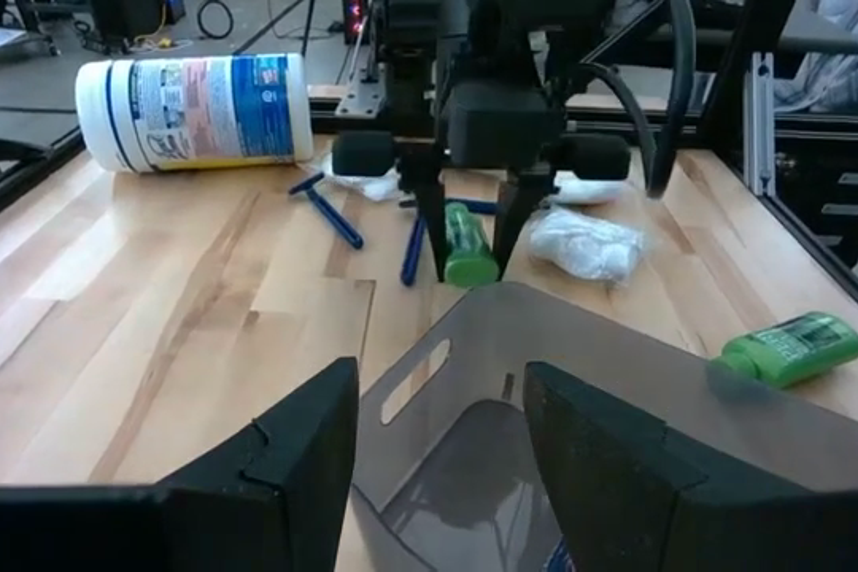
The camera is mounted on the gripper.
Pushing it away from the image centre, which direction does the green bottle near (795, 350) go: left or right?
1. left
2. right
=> 2
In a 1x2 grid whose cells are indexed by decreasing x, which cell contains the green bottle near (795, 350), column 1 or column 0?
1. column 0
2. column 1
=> 1
